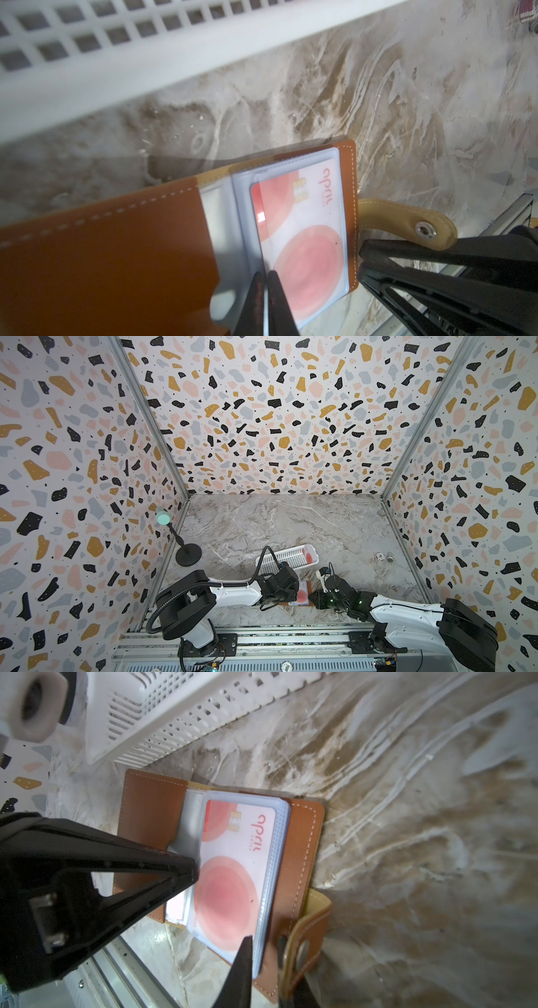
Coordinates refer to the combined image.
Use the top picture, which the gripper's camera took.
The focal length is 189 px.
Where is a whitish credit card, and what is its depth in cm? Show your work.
Position in the image: (305, 246)
Edges: (292, 171), (318, 309)
Span in the image = sqrt((318 - 292)^2 + (309 - 171)^2) = 140 px
Real span: about 8.2 cm
Depth = focal length * real span / span in the image = 189 * 8.2 / 140 = 11.1 cm
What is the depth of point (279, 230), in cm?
9.6
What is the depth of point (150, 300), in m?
0.07
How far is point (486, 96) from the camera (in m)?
0.22
